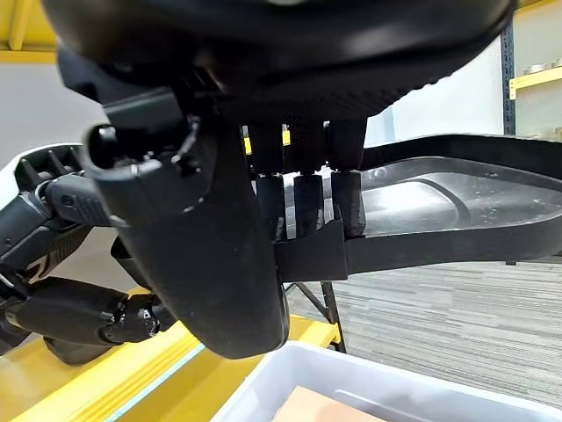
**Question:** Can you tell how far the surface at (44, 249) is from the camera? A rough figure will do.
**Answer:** Around 20 cm.

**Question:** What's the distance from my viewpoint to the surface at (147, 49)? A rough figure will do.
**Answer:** Around 5 cm.

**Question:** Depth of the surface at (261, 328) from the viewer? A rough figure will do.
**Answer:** I'd estimate 9 cm.

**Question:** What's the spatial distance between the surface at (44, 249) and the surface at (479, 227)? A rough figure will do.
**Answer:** Just about 27 cm.

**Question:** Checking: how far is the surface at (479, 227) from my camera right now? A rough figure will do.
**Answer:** 11 cm, roughly.

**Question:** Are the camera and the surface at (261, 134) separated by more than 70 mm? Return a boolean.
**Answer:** True

